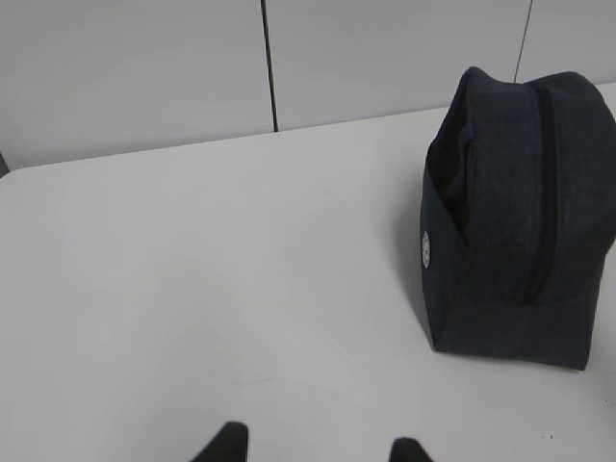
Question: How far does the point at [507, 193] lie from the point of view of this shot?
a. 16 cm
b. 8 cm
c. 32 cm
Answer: c

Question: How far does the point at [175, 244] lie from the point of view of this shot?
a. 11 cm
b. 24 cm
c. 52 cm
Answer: c

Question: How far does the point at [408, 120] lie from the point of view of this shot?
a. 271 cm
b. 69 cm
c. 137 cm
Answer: b

